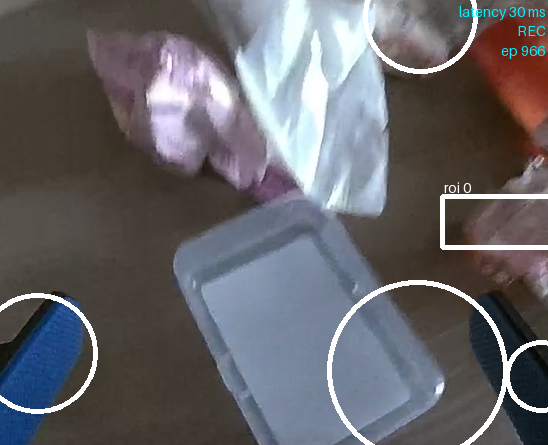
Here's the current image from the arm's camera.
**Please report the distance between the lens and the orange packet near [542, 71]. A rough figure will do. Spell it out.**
One hundred seventy-five millimetres

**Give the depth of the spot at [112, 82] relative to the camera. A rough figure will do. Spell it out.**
Two hundred one millimetres

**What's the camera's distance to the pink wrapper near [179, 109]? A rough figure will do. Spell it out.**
One hundred sixty millimetres

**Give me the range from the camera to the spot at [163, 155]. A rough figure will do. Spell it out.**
One hundred seventy-two millimetres

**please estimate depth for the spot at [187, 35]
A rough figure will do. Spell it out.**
Two hundred fifty-three millimetres

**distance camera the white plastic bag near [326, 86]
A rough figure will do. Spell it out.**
One hundred seventy-eight millimetres

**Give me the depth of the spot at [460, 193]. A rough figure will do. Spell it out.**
One hundred ninety-three millimetres

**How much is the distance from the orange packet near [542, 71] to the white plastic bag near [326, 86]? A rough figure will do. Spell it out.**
Ninety-seven millimetres

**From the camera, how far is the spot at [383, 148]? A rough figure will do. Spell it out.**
One hundred seventy-six millimetres

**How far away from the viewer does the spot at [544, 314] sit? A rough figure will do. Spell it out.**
One hundred sixty-three millimetres

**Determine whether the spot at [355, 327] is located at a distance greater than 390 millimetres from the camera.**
No

